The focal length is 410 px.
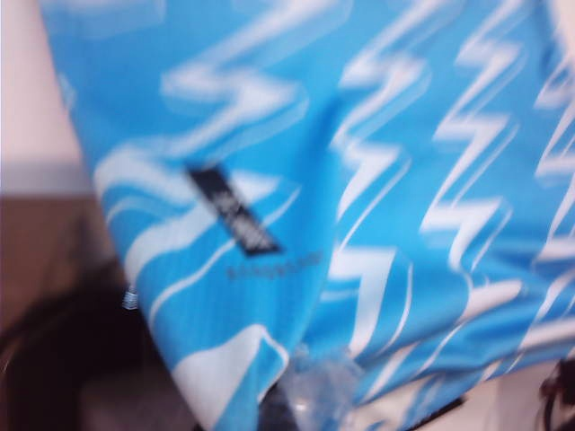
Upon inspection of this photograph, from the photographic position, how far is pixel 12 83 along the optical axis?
0.176 meters

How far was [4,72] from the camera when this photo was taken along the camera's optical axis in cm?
17.5

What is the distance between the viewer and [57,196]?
0.186 metres

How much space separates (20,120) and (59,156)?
0.021 meters

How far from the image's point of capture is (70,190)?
0.189 metres

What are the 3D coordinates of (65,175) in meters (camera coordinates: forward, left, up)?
(0.188, 0.105, 0.019)

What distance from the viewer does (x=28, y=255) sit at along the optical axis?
0.179 meters

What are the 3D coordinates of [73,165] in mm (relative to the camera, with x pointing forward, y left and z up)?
(190, 103, 24)

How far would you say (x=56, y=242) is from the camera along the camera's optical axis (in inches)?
7.32

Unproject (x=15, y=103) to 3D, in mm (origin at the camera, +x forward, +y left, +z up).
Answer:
(177, 121, 49)

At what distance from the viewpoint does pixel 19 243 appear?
178 mm

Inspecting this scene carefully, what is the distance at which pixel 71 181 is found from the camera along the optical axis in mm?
190

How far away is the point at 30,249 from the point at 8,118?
0.188 ft

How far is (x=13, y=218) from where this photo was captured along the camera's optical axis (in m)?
0.176
